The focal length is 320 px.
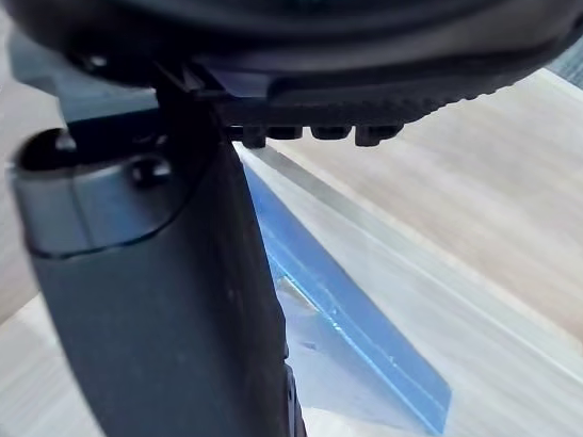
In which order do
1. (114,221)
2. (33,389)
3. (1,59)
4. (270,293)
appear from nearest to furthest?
(114,221) → (270,293) → (1,59) → (33,389)

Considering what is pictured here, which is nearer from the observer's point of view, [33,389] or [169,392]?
[169,392]

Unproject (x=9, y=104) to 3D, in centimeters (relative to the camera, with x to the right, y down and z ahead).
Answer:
(-21.8, -8.8, 23.8)

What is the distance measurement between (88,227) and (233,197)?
0.026 m

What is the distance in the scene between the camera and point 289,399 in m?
0.087

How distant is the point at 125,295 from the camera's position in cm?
5.0

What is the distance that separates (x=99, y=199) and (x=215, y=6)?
0.102ft

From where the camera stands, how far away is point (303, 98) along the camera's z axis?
0.198 ft

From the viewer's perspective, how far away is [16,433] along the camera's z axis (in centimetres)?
35.5

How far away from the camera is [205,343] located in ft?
0.176

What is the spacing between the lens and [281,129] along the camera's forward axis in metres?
0.085

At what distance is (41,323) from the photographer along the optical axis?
1.333ft

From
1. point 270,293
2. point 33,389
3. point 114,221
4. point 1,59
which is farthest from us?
point 33,389

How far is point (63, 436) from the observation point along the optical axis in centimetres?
36.5

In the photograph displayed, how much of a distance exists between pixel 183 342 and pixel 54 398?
0.461 meters

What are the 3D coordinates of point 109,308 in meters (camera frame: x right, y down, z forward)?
(-0.029, 0.014, 0.051)

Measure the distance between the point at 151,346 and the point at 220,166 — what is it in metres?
0.033

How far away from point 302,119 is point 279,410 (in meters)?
0.066

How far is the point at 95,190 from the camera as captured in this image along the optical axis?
1.76 inches

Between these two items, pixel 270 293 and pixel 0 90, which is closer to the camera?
pixel 270 293

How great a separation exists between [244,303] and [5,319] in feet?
1.617

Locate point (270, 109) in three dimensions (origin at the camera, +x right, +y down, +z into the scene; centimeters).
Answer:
(-0.4, -2.2, 6.5)

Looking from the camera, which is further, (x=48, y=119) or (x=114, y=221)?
(x=48, y=119)
